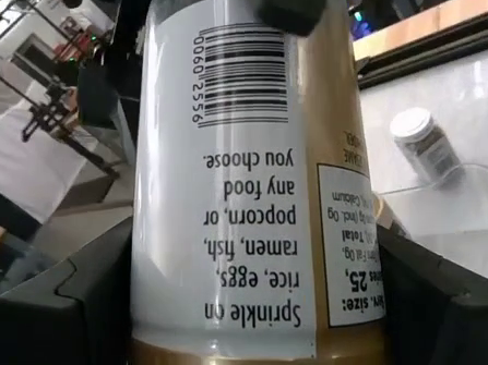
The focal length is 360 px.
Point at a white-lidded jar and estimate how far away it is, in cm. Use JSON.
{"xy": [421, 141], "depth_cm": 41.3}
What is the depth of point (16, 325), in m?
0.043
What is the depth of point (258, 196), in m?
0.064
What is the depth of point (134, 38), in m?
0.155
